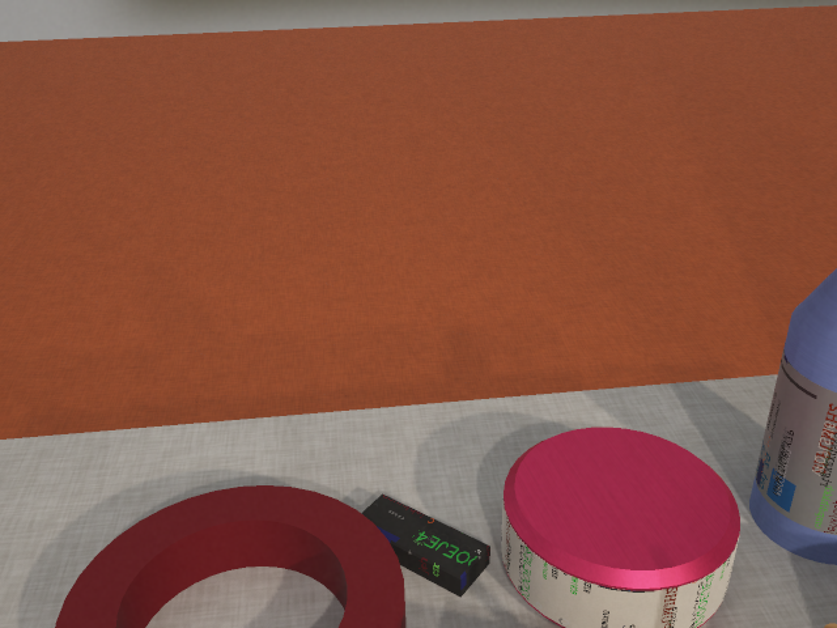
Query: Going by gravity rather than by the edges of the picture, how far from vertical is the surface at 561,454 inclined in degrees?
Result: 90
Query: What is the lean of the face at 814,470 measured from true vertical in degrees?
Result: 0
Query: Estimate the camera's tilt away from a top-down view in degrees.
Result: 60
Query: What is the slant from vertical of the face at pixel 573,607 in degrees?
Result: 0
